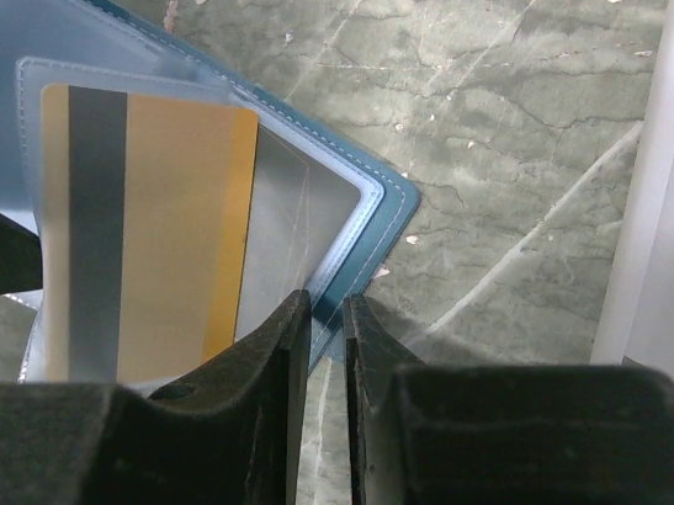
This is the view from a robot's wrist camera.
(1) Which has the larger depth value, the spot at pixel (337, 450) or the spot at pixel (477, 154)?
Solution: The spot at pixel (337, 450)
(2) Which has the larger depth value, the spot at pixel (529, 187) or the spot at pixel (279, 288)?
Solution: The spot at pixel (279, 288)
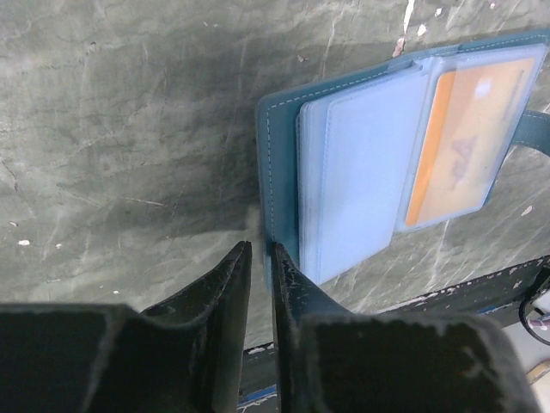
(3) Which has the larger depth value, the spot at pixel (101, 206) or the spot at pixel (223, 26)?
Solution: The spot at pixel (101, 206)
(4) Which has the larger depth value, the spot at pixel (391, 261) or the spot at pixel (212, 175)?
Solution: The spot at pixel (391, 261)
